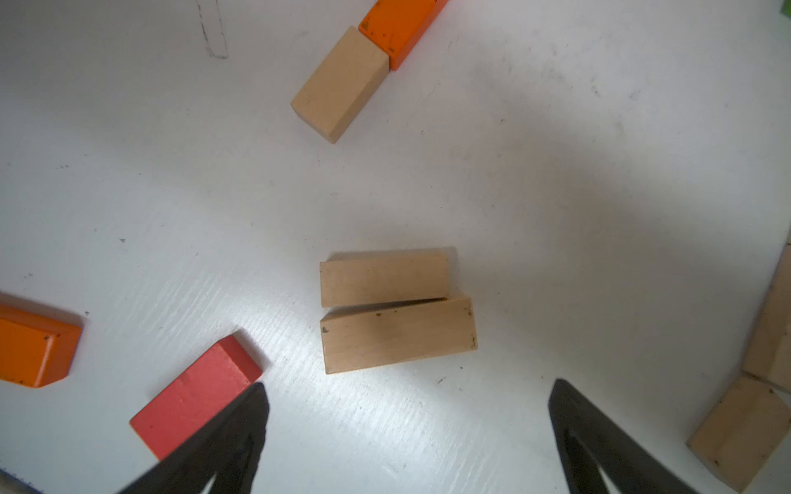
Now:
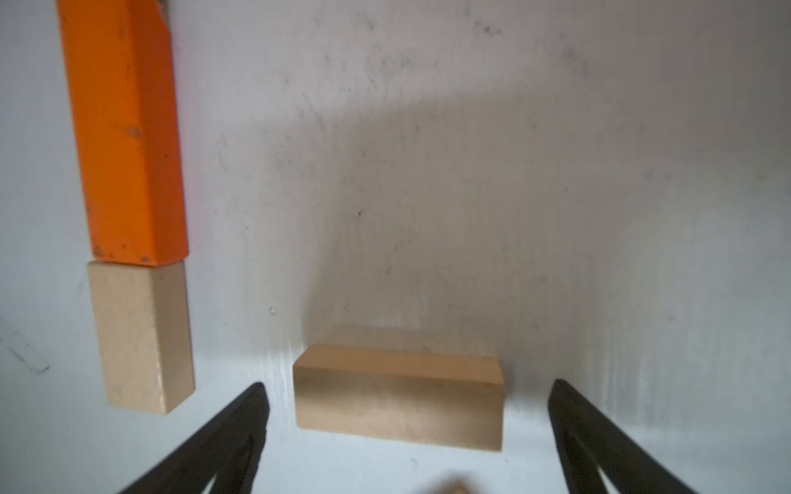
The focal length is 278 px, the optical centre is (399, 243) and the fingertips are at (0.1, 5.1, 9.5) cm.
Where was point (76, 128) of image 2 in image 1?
out of view
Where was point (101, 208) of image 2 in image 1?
[386, 11]
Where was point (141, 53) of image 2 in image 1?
out of view
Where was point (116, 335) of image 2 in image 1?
[337, 72]
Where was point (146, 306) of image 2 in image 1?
[371, 70]
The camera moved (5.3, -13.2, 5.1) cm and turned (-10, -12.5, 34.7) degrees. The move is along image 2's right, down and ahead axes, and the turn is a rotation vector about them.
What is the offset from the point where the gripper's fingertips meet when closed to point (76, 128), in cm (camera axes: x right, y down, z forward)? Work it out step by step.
In image 1: out of view, so can't triangulate
Estimated depth ≈ 10.1 cm
Right of the camera ≈ -11.8 cm
Down from the camera ≈ -3.9 cm
Offset = (right, down, depth) - fingertips = (-11.8, -3.9, 10.1) - (0.1, 5.1, 9.5) = (-11.9, -9.0, 0.6) cm
Between the fingers? no
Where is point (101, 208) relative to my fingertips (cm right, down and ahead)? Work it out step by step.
In image 1: (386, 11)
Lens distortion: small, but non-square pixels can throw off triangulation
Estimated depth ≈ 10.4 cm
Right of the camera = (x - centre x) × depth / focal length = (101 - 399) × 10.4 / 278 = -11.1 cm
Down from the camera = (y - centre y) × depth / focal length = (208 - 243) × 10.4 / 278 = -1.3 cm
Offset = (right, down, depth) - fingertips = (-11.1, -1.3, 10.4) - (0.1, 5.1, 9.5) = (-11.2, -6.4, 0.9) cm
Between the fingers? no
